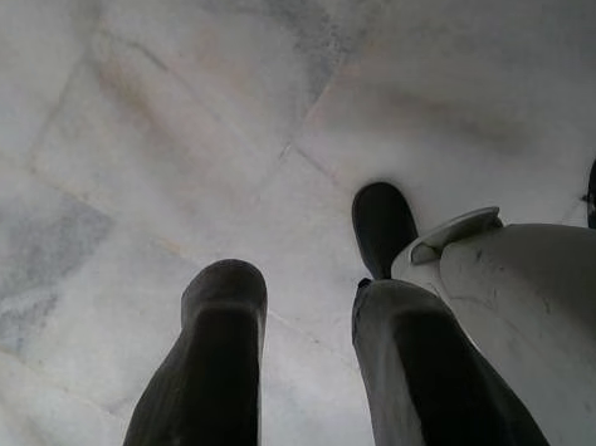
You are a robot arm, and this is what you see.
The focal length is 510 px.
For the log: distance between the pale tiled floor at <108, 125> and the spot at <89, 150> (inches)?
about 1.6 in
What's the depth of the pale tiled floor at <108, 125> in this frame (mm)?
about 645 mm
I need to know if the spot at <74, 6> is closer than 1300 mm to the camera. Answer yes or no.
yes
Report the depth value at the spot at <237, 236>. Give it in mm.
about 658 mm
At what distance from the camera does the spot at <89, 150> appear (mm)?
about 650 mm
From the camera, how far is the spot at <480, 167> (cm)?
about 63.3 cm
